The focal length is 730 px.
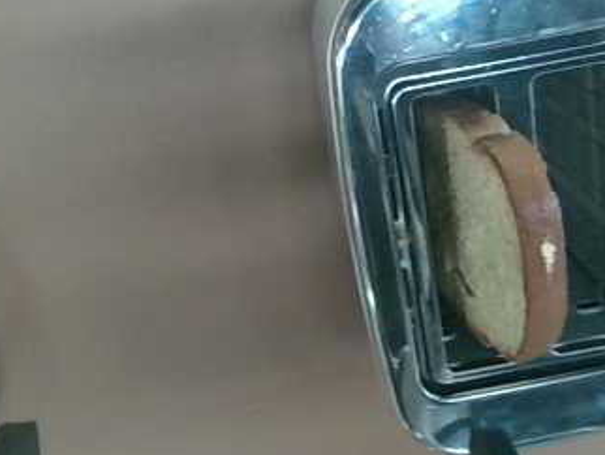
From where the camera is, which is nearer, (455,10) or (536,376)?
(455,10)

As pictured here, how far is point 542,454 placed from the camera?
60.6cm

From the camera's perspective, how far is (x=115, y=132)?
0.492 meters

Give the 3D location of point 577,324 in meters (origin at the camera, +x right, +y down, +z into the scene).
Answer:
(0.141, 0.049, 0.373)

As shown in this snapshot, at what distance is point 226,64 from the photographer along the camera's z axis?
47.7cm

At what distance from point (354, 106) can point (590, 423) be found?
0.672ft

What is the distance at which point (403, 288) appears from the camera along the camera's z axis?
340mm

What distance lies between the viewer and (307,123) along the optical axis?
494 millimetres

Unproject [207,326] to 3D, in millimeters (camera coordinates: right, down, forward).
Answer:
(-71, 73, 550)

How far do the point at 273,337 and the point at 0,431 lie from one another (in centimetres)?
41.1

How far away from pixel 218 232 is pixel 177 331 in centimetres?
8.7

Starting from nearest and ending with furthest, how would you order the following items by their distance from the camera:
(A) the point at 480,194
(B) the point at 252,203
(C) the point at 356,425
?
(A) the point at 480,194
(B) the point at 252,203
(C) the point at 356,425

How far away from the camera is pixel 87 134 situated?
1.616 ft

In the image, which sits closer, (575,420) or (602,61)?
(602,61)

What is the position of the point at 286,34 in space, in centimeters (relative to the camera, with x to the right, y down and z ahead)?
(-1.0, -12.7, 47.1)

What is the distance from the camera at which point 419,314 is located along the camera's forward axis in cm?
34.5

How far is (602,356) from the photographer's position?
14.16 inches

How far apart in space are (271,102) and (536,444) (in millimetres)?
265

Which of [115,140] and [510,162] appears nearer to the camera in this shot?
[510,162]

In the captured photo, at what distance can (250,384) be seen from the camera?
22.45 inches

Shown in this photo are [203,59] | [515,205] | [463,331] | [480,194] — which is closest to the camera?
[515,205]

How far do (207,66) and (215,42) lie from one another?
0.017 m
